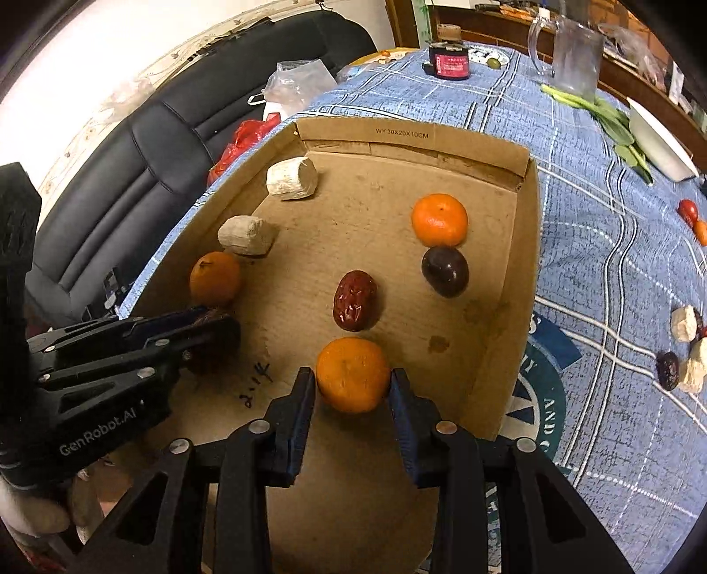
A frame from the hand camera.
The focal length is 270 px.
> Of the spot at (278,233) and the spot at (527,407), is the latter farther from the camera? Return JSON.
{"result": false}
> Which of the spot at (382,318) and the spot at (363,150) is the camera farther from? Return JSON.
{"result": "spot at (363,150)"}
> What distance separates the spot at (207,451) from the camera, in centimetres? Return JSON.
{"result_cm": 6.4}
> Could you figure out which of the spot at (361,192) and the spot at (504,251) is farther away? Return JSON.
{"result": "spot at (361,192)"}
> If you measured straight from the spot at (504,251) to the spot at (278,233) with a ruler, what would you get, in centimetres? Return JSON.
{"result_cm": 15.4}
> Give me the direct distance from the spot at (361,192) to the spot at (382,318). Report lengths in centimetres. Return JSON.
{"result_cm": 10.1}
